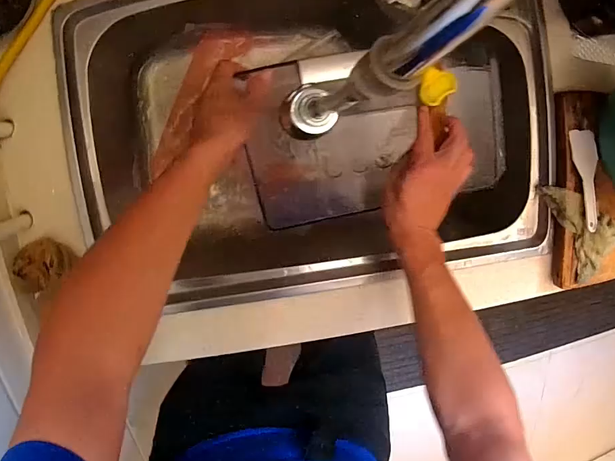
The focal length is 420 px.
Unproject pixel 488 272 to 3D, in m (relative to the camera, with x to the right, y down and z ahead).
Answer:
(0.269, 0.058, 0.574)

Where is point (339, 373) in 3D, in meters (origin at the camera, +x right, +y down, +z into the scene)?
(0.059, 0.260, 0.722)

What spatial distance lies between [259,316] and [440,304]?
26.6 centimetres

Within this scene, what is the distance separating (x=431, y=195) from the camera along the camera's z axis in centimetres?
45.2

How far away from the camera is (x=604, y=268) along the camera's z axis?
1.811 feet

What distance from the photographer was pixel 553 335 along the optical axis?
145.2 centimetres

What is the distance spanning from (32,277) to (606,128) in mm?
839

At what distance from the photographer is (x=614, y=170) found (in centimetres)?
51.0

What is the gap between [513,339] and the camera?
4.716 ft

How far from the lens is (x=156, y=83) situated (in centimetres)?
63.5

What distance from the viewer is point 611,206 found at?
525 millimetres

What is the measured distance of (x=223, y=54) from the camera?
644 millimetres

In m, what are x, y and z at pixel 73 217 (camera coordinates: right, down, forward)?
(-0.302, -0.023, 0.475)

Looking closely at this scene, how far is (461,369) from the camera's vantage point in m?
0.375
